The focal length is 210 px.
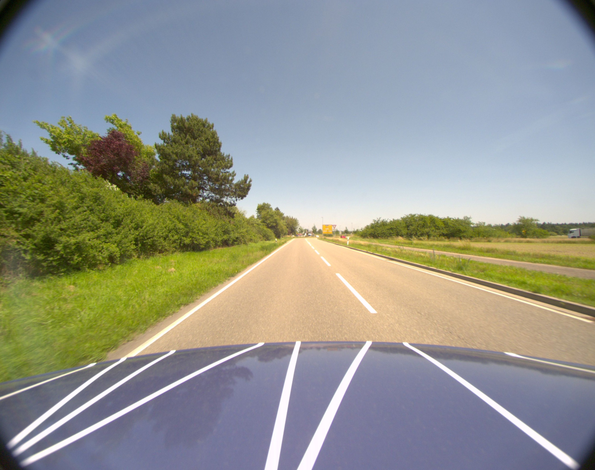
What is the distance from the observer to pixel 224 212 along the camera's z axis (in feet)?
74.5

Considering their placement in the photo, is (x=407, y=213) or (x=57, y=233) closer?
(x=57, y=233)

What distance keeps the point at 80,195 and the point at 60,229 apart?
1881 mm

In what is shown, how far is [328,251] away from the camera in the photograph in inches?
759

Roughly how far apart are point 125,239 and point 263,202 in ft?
198

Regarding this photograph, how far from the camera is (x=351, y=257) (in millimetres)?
14348

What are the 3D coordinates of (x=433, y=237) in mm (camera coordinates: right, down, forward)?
(38441, 168, 59547)

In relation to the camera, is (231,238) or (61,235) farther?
(231,238)

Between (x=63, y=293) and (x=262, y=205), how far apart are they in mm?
64871

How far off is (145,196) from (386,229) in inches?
2529

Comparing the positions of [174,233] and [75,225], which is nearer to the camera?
[75,225]

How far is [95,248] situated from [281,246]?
20.6 metres

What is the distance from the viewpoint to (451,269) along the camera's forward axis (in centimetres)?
913

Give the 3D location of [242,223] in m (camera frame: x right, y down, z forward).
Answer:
(-7.62, -1.94, 28.37)

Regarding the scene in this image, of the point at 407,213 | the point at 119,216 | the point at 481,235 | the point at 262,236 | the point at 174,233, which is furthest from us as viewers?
the point at 407,213

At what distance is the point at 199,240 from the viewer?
13.9 meters

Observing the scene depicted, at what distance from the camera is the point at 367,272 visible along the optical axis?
884 centimetres

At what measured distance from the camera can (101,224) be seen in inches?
330

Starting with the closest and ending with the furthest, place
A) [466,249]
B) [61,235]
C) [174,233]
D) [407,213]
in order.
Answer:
[61,235] < [174,233] < [466,249] < [407,213]

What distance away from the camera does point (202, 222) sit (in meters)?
15.8

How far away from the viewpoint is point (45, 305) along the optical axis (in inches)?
184

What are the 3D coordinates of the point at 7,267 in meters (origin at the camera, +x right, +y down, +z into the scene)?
(-7.96, 0.83, 5.72)

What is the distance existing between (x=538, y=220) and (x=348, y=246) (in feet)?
238
